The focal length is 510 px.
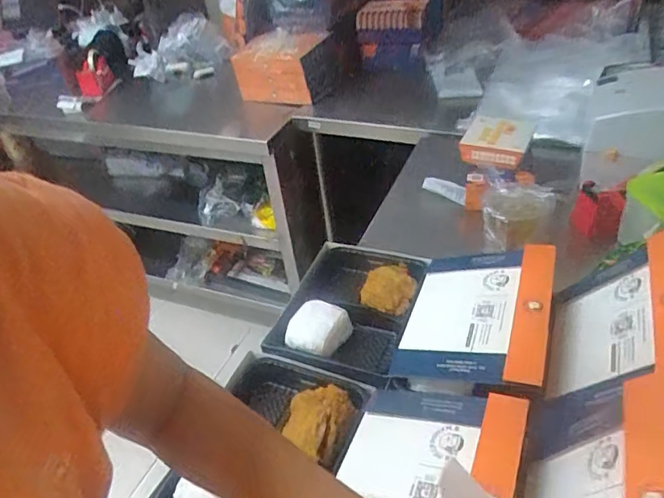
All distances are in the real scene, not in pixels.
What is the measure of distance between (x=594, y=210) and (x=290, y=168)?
757 millimetres

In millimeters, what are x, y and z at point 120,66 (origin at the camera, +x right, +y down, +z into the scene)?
(-675, -583, 1638)

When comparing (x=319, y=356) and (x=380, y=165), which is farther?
(x=380, y=165)

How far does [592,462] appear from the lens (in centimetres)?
42.2

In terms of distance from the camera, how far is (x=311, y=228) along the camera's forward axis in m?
1.435

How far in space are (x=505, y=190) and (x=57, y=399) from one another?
64.8 centimetres

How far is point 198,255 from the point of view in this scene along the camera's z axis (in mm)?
1661

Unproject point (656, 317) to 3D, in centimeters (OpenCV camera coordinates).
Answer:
(31.9, 6.7, 50.5)

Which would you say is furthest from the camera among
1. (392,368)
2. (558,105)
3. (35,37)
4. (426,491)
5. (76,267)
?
(35,37)

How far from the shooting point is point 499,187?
75.1cm

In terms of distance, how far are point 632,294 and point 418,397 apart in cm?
26.0

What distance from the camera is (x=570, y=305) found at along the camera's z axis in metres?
0.645

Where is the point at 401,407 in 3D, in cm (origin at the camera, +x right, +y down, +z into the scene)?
(7.6, 17.3, 56.2)

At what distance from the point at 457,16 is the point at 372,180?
0.417 m

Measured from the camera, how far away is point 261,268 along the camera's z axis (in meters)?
1.610

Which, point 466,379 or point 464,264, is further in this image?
point 464,264

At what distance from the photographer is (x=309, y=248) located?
1.448 metres

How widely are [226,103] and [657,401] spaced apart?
1.324 metres

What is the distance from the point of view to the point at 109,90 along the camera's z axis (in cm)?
143.2

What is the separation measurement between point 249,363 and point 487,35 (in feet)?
3.748

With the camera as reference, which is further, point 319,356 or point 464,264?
point 464,264

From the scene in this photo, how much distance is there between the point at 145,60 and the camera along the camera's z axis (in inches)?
59.72

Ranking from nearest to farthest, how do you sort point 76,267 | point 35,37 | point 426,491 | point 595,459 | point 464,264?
point 76,267
point 595,459
point 426,491
point 464,264
point 35,37
